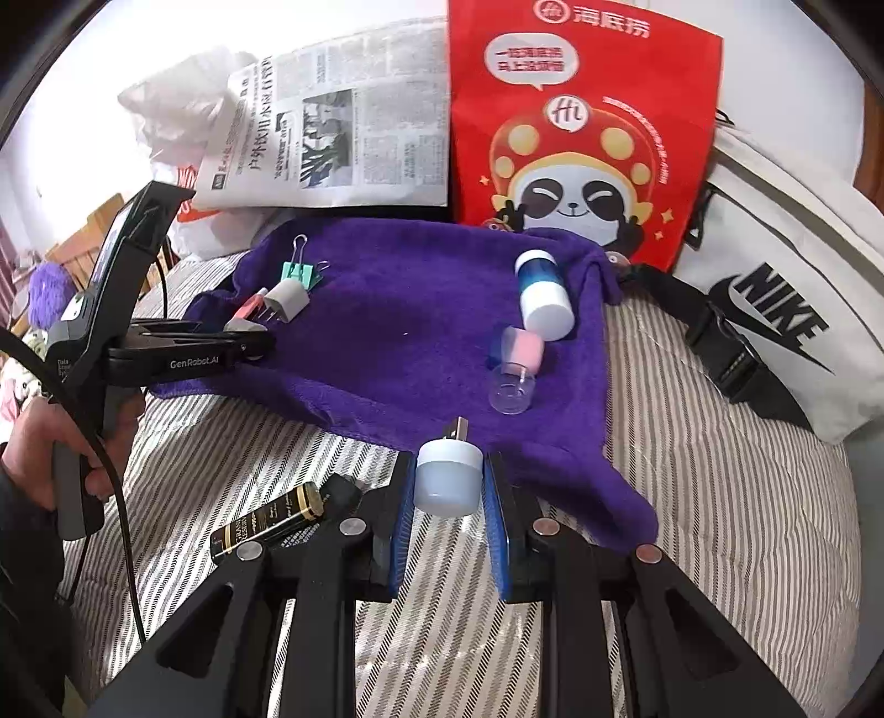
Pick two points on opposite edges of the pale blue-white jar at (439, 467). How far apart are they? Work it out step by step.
Actual span ≈ 2.2 cm
Endpoints: (416, 466), (483, 470)
Apparent span = √((483 − 416)² + (470 − 466)²) = 67 px
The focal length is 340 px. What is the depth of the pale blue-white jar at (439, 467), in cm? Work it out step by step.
Depth = focal length × actual span ÷ apparent span = 340 × 2.2 ÷ 67 = 11.2 cm
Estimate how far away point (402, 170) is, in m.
0.274
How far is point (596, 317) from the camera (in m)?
0.219
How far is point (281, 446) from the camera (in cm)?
19.8
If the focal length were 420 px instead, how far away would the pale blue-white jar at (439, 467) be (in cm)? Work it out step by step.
Depth = focal length × actual span ÷ apparent span = 420 × 2.2 ÷ 67 = 13.8 cm
